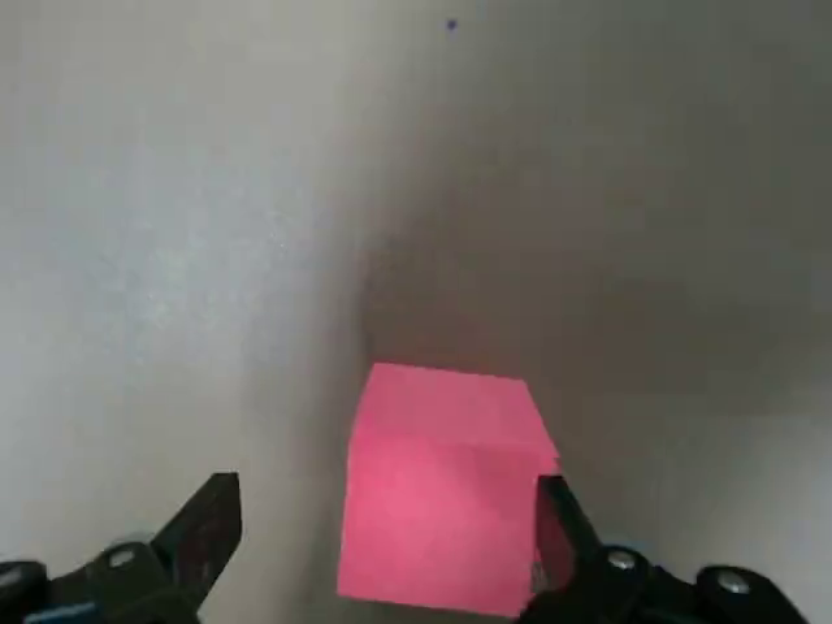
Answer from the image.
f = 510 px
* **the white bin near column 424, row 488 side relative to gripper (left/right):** Not in this picture.
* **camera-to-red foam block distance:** 14.7 cm.
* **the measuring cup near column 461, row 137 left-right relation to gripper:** Measuring cup not found.
